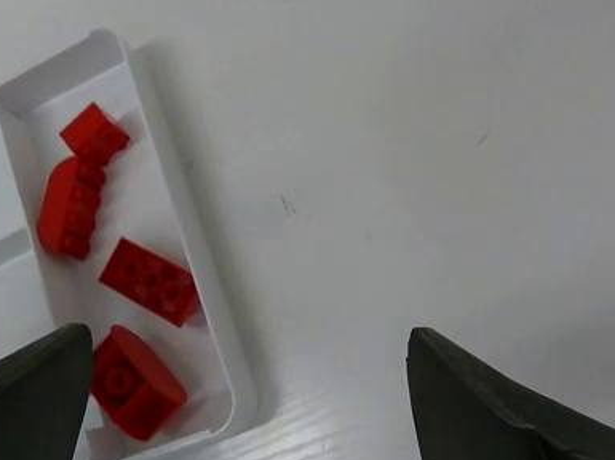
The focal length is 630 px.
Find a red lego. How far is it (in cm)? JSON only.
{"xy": [149, 280], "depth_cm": 37.9}
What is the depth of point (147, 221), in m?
0.41
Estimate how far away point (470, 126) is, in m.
0.36
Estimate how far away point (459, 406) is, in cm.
10.7
